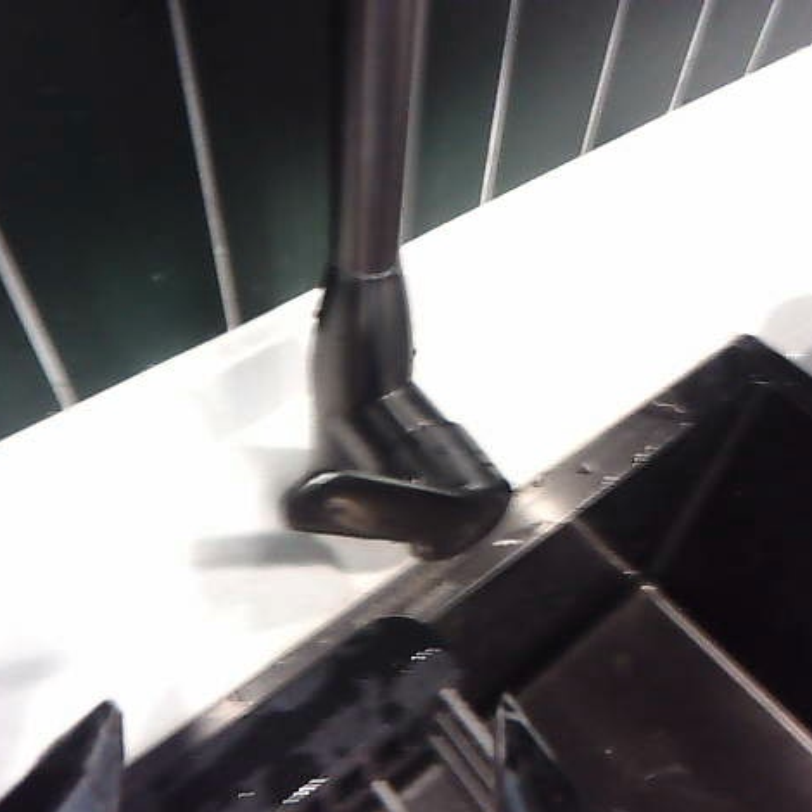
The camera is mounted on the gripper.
I want to know the distance between the gripper fingertips and the faucet at pixel x=434, y=500. (Unit: inches) Roughly is fine. Format: JSON
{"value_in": 6}
